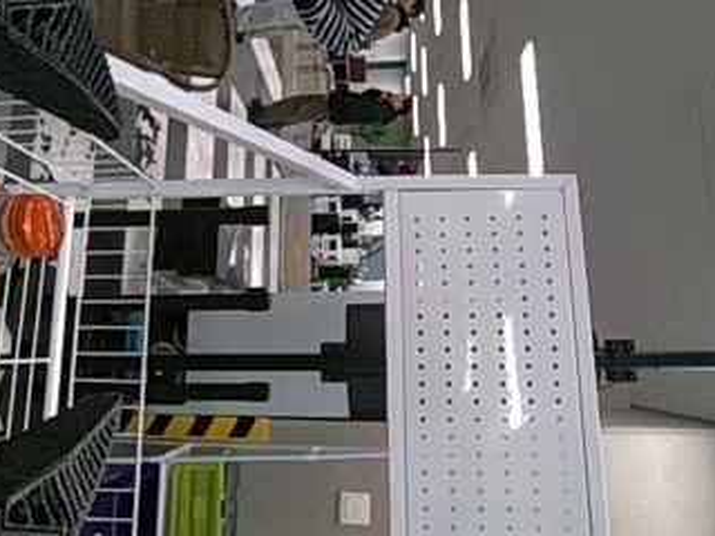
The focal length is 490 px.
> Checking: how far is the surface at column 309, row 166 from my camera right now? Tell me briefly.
Somewhere near 0.43 m.
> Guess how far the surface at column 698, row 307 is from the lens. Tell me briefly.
Looks like 2.25 m.
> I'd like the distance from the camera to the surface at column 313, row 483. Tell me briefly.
Somewhere near 1.97 m.
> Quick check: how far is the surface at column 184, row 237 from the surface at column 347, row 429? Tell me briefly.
1.16 m or so.
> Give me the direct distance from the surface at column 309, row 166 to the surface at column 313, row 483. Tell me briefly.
1.83 m
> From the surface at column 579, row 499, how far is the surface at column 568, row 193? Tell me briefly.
approx 0.29 m
